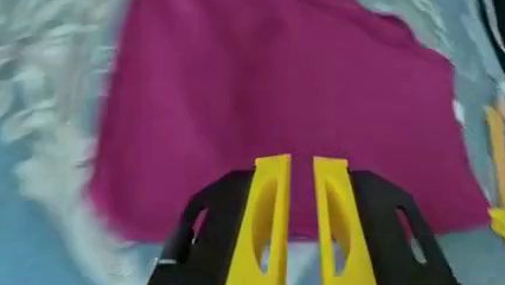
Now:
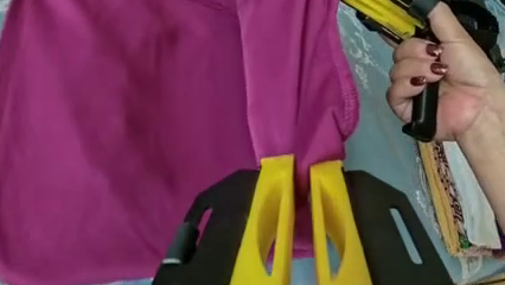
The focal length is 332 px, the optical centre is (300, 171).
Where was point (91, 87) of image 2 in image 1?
[205, 70]
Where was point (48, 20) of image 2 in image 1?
[164, 7]
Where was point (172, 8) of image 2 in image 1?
[274, 3]
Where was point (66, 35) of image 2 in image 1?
[182, 21]
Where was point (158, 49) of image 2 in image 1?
[262, 39]
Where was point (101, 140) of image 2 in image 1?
[213, 117]
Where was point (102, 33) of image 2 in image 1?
[213, 22]
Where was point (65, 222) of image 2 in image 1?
[178, 186]
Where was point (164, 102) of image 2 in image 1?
[267, 88]
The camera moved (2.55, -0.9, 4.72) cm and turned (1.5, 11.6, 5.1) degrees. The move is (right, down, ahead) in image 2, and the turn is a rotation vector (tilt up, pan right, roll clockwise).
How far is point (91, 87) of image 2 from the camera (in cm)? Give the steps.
Same point in image 1: (205, 70)
Lens distortion: too large to triangulate
Depth by eye ≈ 33.1 cm
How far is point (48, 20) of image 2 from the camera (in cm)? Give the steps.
Same point in image 1: (164, 7)
Lens distortion: too large to triangulate
Depth by eye ≈ 30.6 cm
